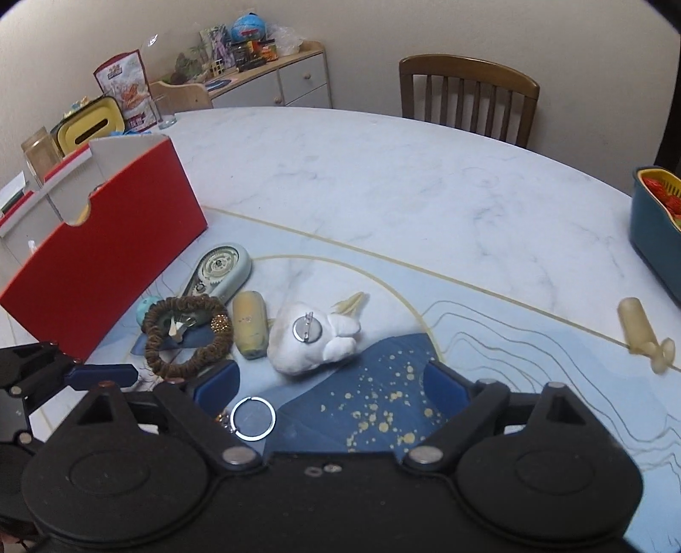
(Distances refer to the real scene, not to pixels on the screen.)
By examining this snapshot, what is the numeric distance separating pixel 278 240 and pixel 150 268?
0.127m

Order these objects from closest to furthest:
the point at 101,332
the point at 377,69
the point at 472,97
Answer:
the point at 101,332, the point at 472,97, the point at 377,69

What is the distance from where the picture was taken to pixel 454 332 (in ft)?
0.675

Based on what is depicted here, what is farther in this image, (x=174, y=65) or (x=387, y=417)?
(x=174, y=65)

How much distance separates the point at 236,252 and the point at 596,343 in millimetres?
305

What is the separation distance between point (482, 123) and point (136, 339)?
1.098 metres

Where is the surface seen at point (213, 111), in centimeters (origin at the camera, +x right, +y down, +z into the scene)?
(-27.7, -41.5, 60.9)

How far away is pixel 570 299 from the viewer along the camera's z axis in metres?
0.208

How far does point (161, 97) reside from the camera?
556 mm

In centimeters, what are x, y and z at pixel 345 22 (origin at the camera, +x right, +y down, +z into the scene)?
(4.3, -94.7, 81.7)

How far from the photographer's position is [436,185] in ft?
1.034

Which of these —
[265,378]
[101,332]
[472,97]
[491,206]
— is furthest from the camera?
[472,97]

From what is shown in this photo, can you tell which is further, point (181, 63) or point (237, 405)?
point (181, 63)

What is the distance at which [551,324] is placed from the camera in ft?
0.647

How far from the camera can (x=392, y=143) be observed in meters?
0.387

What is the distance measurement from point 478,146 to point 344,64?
35.12 inches

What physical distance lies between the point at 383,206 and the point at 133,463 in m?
0.291

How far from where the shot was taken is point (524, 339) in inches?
7.63

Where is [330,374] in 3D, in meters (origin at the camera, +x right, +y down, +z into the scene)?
(-0.002, 0.053, 0.198)

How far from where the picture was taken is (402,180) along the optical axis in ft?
1.067

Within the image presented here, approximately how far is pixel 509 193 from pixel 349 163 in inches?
7.49

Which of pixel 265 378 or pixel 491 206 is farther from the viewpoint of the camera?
pixel 491 206

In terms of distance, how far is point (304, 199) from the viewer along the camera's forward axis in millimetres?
321
